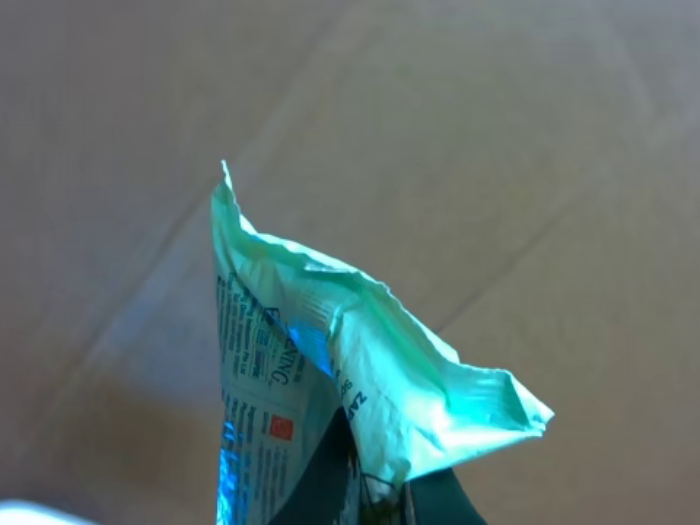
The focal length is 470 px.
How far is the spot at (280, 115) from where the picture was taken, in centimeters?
21.3 centimeters
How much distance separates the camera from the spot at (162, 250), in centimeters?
24.1 centimeters
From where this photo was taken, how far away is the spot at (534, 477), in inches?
12.2 inches
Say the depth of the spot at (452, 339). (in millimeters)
263 millimeters
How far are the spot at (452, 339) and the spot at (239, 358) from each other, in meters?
0.178 meters
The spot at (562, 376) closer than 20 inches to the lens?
yes
